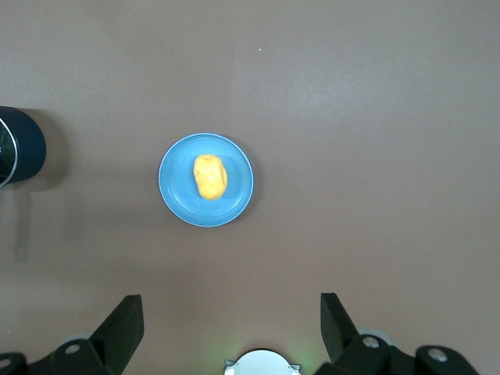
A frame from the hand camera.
Would a sleeve tailored to the yellow potato be too loose on the blue plate seen at column 181, row 195? no
Compared with the blue plate seen at column 181, row 195, is the yellow potato the object that calls for a narrower grip from the robot hand? yes
